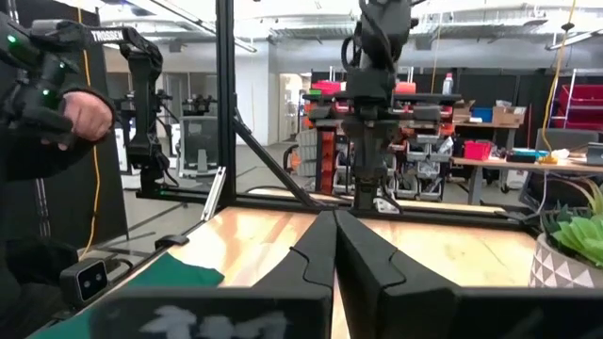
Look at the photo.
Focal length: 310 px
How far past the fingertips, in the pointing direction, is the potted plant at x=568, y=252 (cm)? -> 16.2 cm.
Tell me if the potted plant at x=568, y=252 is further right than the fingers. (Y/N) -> Y.
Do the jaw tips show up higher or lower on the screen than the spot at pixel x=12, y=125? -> Lower.
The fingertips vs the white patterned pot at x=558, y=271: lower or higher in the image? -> Higher.
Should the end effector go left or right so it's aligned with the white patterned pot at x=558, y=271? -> Right.
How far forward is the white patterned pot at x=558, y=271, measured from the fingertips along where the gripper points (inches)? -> 6.0 in.
